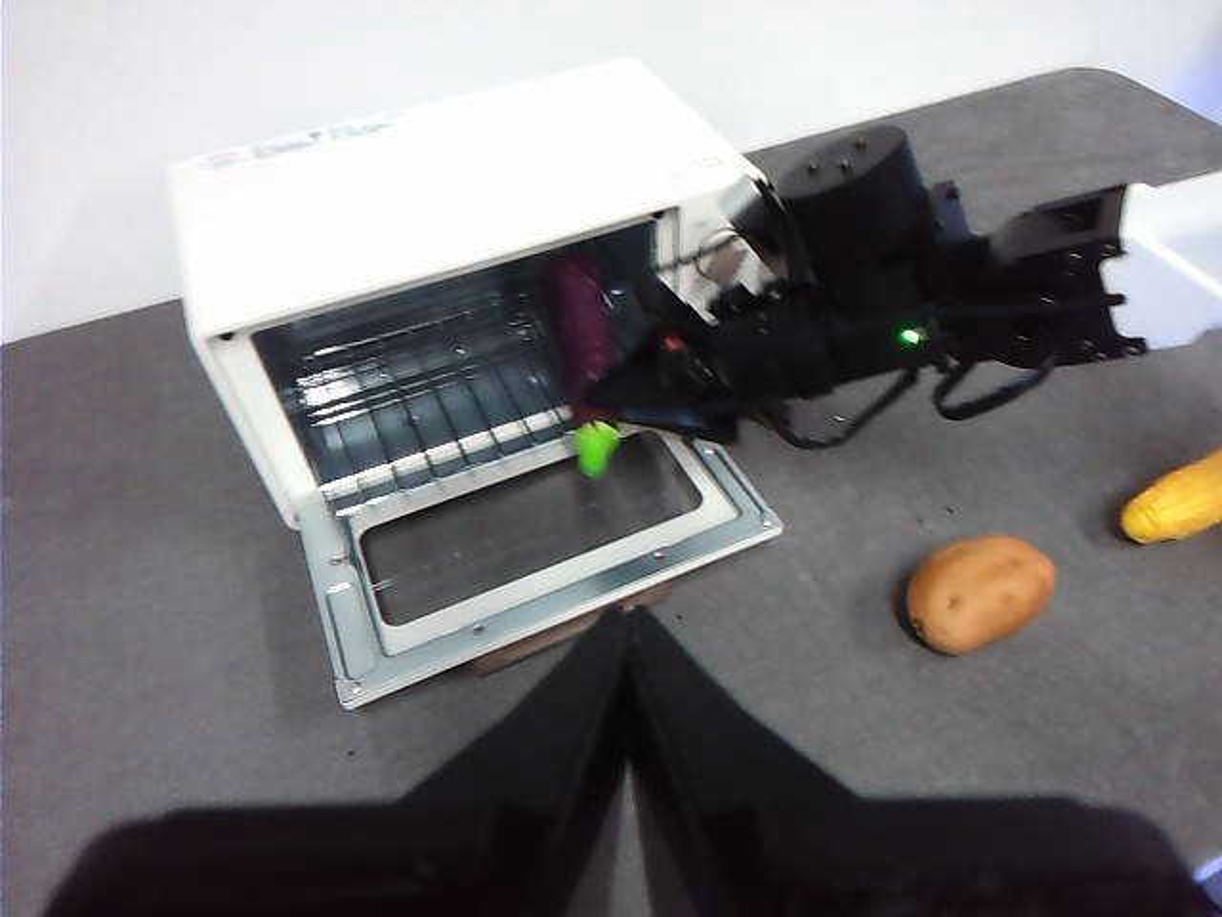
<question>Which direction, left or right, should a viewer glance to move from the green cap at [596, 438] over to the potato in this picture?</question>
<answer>right</answer>
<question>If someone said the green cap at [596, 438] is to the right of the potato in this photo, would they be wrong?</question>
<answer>yes</answer>
